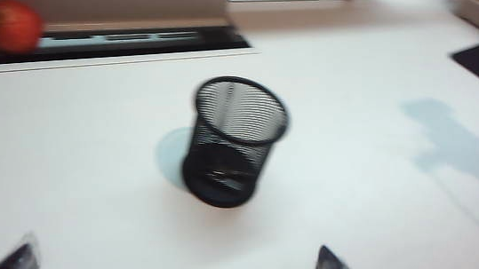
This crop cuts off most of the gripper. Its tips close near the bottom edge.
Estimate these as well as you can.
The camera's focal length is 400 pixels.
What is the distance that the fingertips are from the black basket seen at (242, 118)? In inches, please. 13 in from the fingertips.
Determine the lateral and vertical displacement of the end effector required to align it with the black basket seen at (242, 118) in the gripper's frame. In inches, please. Move 1 in right and 5 in down.
